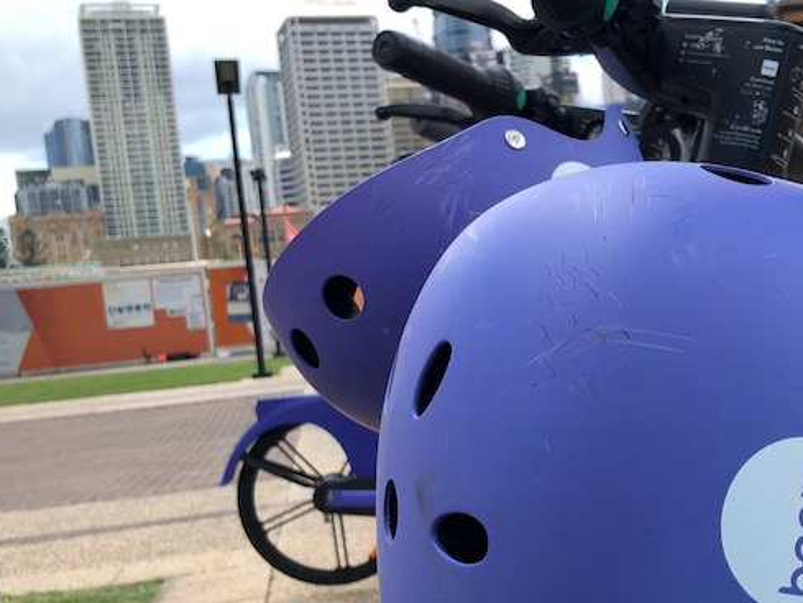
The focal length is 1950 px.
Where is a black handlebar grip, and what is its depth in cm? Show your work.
Position in the image: (447, 74)
Opposite edges: (371, 41), (519, 104)
Apparent span = √((519 − 371)² + (104 − 41)²) = 161 px
Actual span ≈ 9.3 cm
Depth = focal length × actual span ÷ apparent span = 1950 × 9.3 ÷ 161 = 112.6 cm
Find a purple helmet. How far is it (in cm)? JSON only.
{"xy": [680, 524], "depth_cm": 67.5}
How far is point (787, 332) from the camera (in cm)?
68.7
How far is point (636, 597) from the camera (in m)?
0.675
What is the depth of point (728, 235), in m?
0.702
